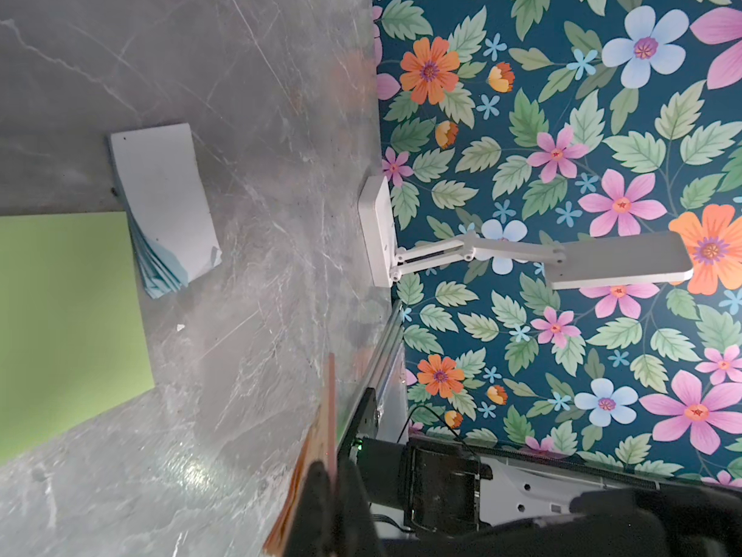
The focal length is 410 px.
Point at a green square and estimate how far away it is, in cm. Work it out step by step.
Pixel: (25, 285)
Opposite edges: (16, 216), (47, 440)
Apparent size = √((47 − 16)² + (440 − 216)²) = 226 px
Actual size ≈ 8.0 cm
Depth = focal length × actual size ÷ apparent size = 410 × 8.0 ÷ 226 = 14.5 cm
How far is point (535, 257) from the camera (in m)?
0.499
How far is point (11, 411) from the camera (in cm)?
14.3
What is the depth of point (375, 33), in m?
0.617
